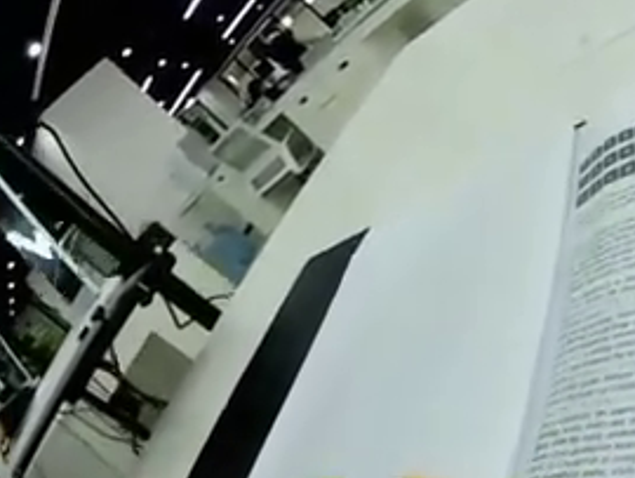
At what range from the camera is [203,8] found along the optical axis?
5244 mm

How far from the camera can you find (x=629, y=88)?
23.5 cm

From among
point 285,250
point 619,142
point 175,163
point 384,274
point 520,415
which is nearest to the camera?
point 520,415

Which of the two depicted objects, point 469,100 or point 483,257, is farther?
point 469,100

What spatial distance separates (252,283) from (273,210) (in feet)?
9.836

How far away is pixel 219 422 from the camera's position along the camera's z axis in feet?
1.225

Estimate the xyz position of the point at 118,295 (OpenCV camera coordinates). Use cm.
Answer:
(-20.6, 5.5, 48.3)

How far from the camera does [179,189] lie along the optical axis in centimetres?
436.0

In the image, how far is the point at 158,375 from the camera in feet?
5.888

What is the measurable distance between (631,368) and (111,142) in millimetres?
4778

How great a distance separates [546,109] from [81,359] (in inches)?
18.32

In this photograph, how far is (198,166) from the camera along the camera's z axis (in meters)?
3.779

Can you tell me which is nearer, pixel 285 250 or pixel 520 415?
pixel 520 415

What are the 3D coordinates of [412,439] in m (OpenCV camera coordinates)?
(0.037, 0.079, 0.183)

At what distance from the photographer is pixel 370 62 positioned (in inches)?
97.11

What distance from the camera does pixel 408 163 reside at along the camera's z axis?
449 millimetres

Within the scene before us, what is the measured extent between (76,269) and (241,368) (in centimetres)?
19.8

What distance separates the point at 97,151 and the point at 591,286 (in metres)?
4.705

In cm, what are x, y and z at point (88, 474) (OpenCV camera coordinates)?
(-79.6, 77.6, 142.6)

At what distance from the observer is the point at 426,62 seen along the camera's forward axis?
0.723m

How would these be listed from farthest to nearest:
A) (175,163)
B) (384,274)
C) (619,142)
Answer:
(175,163)
(384,274)
(619,142)

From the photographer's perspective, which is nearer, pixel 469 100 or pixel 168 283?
pixel 469 100

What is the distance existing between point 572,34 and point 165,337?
70.73 inches
